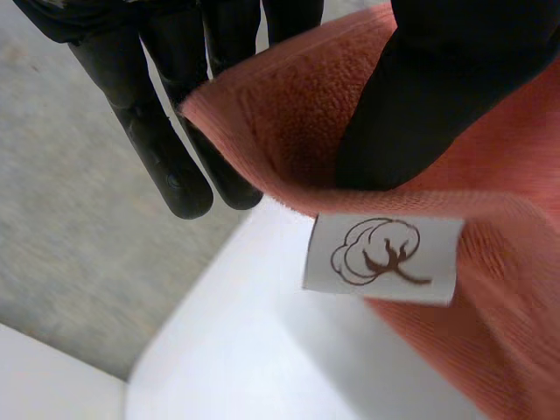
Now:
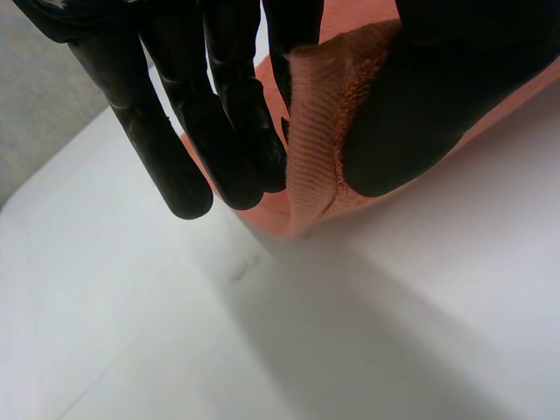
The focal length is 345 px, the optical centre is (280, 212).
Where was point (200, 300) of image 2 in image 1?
out of view
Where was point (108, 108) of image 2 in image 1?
[226, 244]
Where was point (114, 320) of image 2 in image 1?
out of view
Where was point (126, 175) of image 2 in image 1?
[263, 348]
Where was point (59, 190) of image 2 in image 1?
[184, 360]
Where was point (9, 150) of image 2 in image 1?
[135, 311]
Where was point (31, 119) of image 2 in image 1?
[154, 273]
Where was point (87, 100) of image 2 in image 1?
[205, 241]
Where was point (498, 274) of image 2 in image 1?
out of view
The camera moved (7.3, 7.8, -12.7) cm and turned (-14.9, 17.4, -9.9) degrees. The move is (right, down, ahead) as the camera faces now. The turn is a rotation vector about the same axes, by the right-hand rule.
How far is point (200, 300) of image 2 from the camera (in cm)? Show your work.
In image 1: out of view, so can't triangulate
Depth by eye ~ 24.7 cm
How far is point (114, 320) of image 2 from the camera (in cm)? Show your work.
In image 1: out of view, so can't triangulate
Depth by eye ~ 28.3 cm
